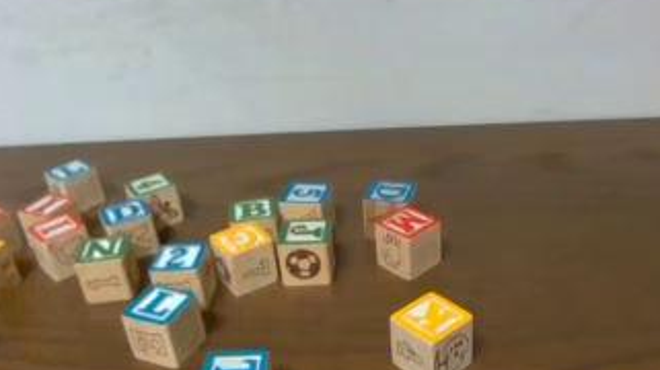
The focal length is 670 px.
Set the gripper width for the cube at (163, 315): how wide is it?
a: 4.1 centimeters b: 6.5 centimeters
a
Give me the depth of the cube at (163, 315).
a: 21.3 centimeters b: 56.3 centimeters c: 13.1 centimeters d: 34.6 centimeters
d
